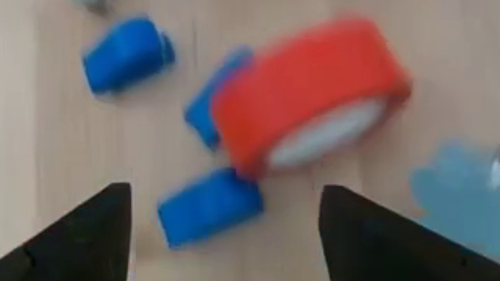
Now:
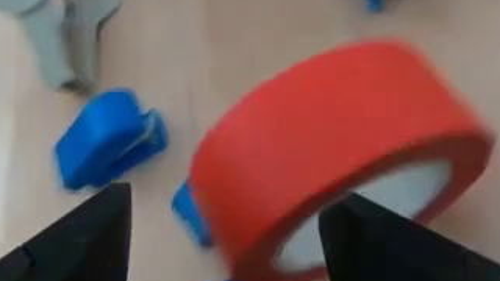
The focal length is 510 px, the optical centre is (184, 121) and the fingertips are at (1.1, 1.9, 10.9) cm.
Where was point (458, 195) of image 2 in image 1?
[387, 120]
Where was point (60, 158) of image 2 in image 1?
[87, 70]
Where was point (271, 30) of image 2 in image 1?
out of view
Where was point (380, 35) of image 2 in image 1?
[348, 0]
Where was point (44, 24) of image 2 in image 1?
out of view
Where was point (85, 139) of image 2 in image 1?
[111, 57]
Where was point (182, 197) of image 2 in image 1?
[193, 114]
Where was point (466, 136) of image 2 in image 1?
[395, 87]
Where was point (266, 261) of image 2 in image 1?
[261, 160]
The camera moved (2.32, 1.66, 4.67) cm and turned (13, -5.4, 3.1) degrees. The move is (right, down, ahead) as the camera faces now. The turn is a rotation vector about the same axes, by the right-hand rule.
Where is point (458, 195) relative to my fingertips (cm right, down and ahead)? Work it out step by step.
In image 1: (387, 120)
Lens distortion: small
Without the rotation = (387, 120) rotated by (-13, 5.4, -3.1) degrees = (454, 227)
Parallax in y = 227 − 195 = 32 px
Pixels from centre = 227 − 121 = 106 px
Depth = (focal length × move down − pixels from centre × move ahead) ÷ parallax = (510 × 1.66 − 106 × 4.67) ÷ 32 = (846.6 − 495.02) ÷ 32 = 351.58 ÷ 32 = 11.0 cm
Right of the camera = (x − centre x) × depth ÷ focal length = (458 − 184) × 11.0 ÷ 510 = 5.9 cm
Down from the camera = (y − centre y) × depth ÷ focal length = (195 − 121) × 11.0 ÷ 510 = 1.6 cm
From the fingertips = (right, down, depth) − fingertips = (5.9, 1.6, 11.0) − (1.1, 1.9, 10.9) = (4.8, -0.3, 0.1) cm
If I closed now, would that point be between the fingertips? maybe
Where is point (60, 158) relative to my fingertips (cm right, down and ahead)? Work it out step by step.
In image 1: (87, 70)
Lens distortion: small
Without the rotation = (87, 70) rotated by (-13, 5.4, -3.1) degrees = (136, 190)
Parallax in x = 136 − 60 = 76 px
Pixels from centre = 136 − 184 = -48 px
Depth = (focal length × move right − pixels from centre × move ahead) ÷ parallax = (510 × 2.32 − (-48) × 4.67) ÷ 76 = (1183.2 − (-224.16)) ÷ 76 = 1407.36 ÷ 76 = 18.5 cm
Right of the camera = (x − centre x) × depth ÷ focal length = (60 − 184) × 18.5 ÷ 510 = -4.5 cm
Down from the camera = (y − centre y) × depth ÷ focal length = (158 − 121) × 18.5 ÷ 510 = 1.3 cm
From the fingertips = (right, down, depth) − fingertips = (-4.5, 1.3, 18.5) − (1.1, 1.9, 10.9) = (-5.6, -0.6, 7.6) cm
If I closed now, would that point be between the fingertips? no
